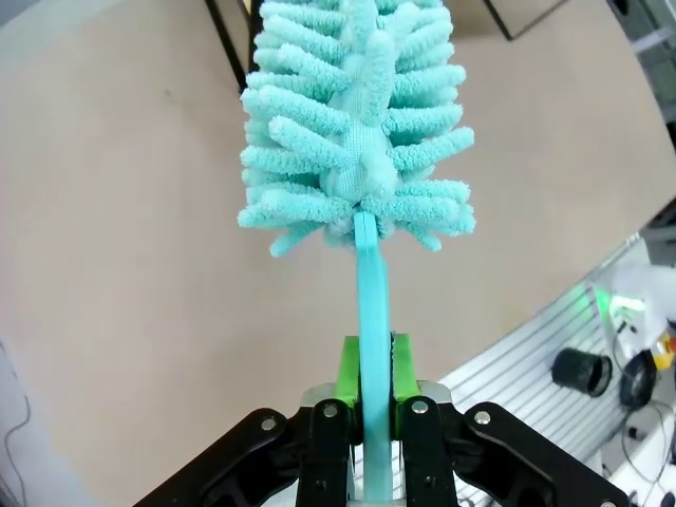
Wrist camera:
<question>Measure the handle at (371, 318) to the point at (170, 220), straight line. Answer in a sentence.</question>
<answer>Between the handle at (371, 318) and the point at (170, 220), the distance is 32.8 cm.</answer>
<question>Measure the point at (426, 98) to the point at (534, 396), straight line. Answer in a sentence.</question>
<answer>Between the point at (426, 98) and the point at (534, 396), the distance is 72.0 cm.</answer>
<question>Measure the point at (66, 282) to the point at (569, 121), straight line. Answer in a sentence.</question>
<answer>Between the point at (66, 282) and the point at (569, 121), the distance is 72.5 cm.</answer>
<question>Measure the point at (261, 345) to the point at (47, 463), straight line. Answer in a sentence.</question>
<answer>Between the point at (261, 345) and the point at (47, 463), the distance is 33.8 cm.</answer>
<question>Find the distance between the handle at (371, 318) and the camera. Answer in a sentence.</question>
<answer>The handle at (371, 318) is at a depth of 11.4 cm.</answer>
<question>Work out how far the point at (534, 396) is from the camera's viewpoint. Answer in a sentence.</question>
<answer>Judging by eye, the point at (534, 396) is 64.9 cm from the camera.</answer>
